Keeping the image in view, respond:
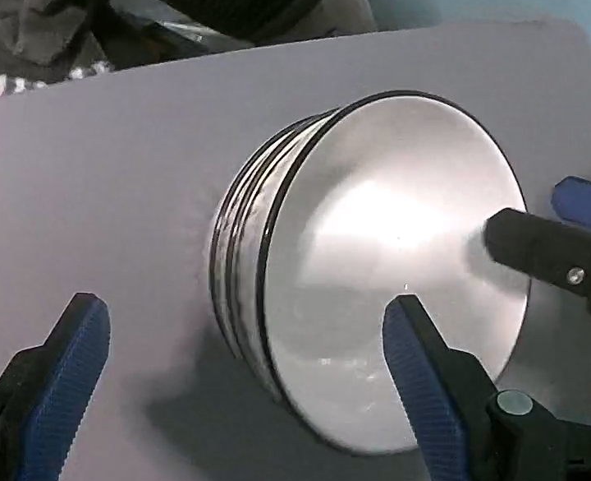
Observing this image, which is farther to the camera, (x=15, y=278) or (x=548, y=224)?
(x=15, y=278)

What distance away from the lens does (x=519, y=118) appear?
291 mm

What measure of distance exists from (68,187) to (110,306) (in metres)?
0.051

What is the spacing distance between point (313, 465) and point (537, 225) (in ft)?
0.539

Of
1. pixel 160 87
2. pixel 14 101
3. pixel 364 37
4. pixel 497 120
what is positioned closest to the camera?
pixel 14 101

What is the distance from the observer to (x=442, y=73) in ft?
0.862

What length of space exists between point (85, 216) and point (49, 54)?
21.8 cm

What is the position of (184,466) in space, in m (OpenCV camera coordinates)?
(-0.048, 0.106, 0.212)

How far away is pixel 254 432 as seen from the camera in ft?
0.738

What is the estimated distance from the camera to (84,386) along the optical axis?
0.096m

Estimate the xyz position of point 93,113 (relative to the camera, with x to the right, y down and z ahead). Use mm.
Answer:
(-81, -50, 187)

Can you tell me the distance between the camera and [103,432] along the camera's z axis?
0.196 meters

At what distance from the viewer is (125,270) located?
197 millimetres

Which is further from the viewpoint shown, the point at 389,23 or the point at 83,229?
the point at 389,23

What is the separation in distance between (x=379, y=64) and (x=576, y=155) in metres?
0.180

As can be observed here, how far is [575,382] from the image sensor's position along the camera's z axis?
1.095 feet

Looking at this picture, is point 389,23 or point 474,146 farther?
point 389,23

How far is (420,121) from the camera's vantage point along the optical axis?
15.0 cm

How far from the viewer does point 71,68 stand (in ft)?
1.146

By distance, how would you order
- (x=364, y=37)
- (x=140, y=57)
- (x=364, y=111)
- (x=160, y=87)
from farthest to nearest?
1. (x=140, y=57)
2. (x=364, y=37)
3. (x=160, y=87)
4. (x=364, y=111)

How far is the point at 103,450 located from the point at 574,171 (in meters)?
0.337

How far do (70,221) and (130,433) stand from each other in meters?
0.096

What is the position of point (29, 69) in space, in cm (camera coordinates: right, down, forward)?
(-20.6, -12.8, 33.4)
